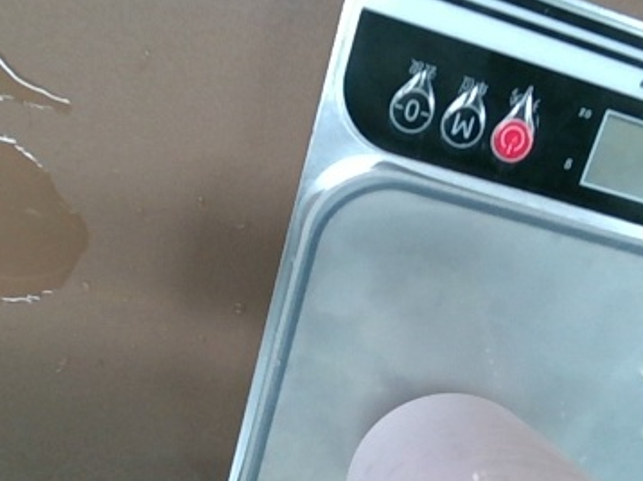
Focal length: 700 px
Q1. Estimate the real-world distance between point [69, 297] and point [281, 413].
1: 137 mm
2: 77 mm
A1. 2

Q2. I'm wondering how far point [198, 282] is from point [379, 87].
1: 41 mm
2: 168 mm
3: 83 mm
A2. 3

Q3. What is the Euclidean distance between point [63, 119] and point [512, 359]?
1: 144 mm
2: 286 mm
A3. 1

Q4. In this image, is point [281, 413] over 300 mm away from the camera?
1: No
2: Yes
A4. 1

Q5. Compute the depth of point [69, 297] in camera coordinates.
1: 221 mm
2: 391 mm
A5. 1

